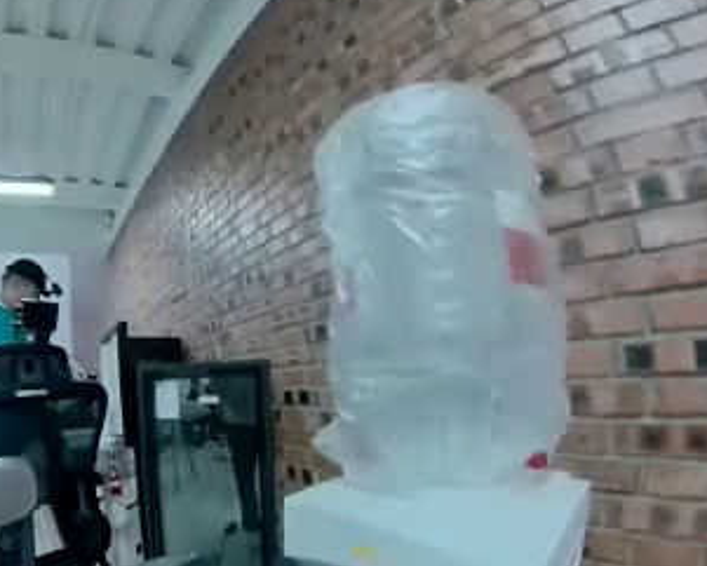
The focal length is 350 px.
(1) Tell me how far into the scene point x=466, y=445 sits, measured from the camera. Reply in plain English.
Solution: The camera sees point x=466, y=445 at a depth of 32.3 centimetres.
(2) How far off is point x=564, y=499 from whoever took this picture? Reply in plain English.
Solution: From the lens, point x=564, y=499 is about 31.6 centimetres away.
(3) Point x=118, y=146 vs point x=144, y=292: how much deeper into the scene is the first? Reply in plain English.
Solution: The difference in camera distance, point x=118, y=146 minus point x=144, y=292, is 34.1 centimetres.
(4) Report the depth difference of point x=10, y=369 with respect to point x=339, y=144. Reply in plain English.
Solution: From the viewpoint, point x=10, y=369 is farther than point x=339, y=144 by approximately 20.0 centimetres.
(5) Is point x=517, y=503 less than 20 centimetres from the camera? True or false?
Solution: false
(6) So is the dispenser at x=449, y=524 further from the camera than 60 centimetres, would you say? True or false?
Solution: false
